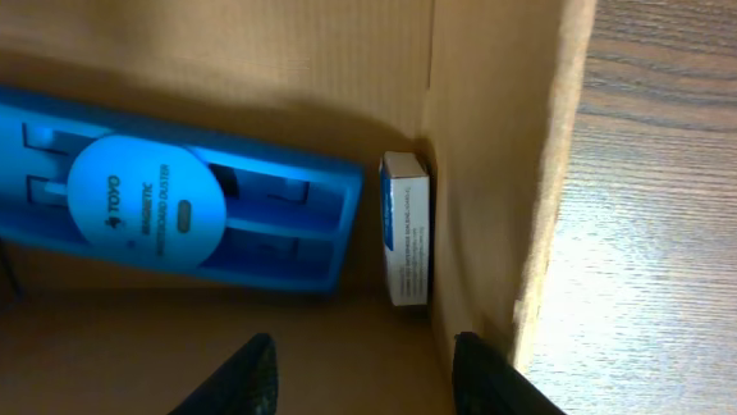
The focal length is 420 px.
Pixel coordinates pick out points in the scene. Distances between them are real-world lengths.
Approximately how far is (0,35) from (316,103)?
0.12 m

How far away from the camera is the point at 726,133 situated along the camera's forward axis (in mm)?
170

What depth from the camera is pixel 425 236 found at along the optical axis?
15.0cm

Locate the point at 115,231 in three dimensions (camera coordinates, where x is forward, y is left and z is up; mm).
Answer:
(150, 91, -9)

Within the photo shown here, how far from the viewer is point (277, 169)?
0.477 feet

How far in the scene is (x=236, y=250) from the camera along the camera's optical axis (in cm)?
16.1

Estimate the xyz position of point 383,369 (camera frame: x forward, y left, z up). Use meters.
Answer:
(0.134, -0.005, -0.052)

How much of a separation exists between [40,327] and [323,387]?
0.12 metres

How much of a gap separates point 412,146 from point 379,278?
0.06 meters

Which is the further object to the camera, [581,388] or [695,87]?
[581,388]

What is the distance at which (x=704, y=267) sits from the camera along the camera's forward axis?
0.20 m

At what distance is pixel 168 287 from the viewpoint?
18.7 cm

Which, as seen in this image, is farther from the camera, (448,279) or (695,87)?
(695,87)

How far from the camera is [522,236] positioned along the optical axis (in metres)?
0.07

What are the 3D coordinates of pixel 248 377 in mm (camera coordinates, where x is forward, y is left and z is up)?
(73, 21, -30)

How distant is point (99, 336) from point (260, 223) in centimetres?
7.3

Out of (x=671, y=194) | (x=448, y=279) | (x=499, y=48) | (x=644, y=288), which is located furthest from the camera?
(x=644, y=288)

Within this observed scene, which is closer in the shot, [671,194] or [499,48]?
[499,48]

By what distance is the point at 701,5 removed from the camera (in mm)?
151

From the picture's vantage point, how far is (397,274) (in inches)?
6.12

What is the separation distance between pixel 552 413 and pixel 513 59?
60 millimetres

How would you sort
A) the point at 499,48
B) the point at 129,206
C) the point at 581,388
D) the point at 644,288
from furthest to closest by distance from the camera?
the point at 581,388
the point at 644,288
the point at 129,206
the point at 499,48
